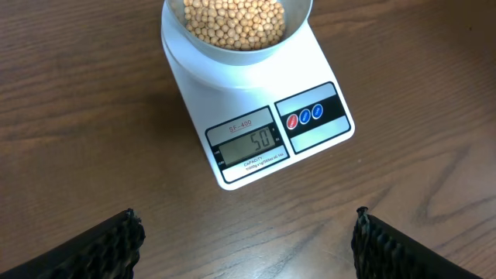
To aim the arm at the bowl at <240, 57>, jog it 0.007 m to the left and 0.043 m up.
The arm's lateral step to align the jaws with the display at <256, 142> is 0.006 m to the right.
Looking down the gripper's axis, the fingertips are behind the white scale at <267, 108> by 0.165 m.
